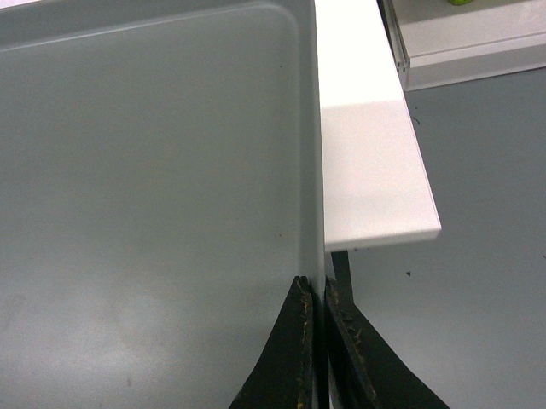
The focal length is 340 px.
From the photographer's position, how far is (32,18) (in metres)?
0.182

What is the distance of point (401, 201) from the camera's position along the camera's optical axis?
0.222 metres

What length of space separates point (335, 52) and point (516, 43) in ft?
3.077

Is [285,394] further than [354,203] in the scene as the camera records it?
No

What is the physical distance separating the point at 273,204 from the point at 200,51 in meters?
0.100

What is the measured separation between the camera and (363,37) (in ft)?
0.968

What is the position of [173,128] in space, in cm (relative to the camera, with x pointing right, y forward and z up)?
(-4.4, 14.6, 3.6)

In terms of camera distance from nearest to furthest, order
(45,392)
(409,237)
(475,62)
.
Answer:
1. (45,392)
2. (409,237)
3. (475,62)

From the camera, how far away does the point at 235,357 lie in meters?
0.104

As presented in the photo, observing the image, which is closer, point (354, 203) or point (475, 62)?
point (354, 203)

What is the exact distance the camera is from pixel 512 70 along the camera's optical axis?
3.341 ft

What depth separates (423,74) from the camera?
103.0 cm

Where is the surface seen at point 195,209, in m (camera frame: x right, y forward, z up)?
(-0.030, 0.126, 0.001)

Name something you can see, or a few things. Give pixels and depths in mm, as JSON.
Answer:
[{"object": "tray", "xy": [153, 170], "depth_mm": 137}]

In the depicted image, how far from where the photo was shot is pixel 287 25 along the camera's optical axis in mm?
169

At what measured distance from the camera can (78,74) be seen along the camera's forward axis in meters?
0.178

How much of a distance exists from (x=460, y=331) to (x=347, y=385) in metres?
0.894

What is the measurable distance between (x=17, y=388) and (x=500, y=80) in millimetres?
1327
